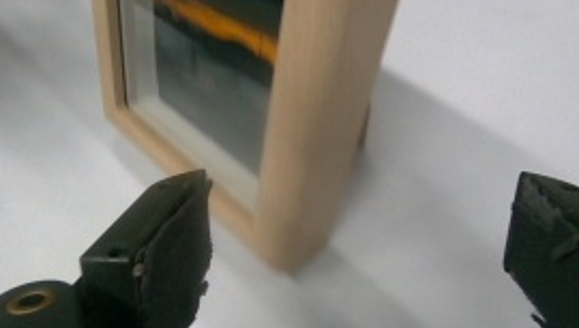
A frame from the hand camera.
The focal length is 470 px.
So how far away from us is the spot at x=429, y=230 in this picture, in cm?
18.2
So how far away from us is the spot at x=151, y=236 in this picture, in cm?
7.3
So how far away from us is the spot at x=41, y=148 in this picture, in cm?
23.6
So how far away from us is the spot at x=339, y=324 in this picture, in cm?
16.5
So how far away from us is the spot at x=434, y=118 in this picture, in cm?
21.5
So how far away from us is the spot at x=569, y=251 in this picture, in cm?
7.4
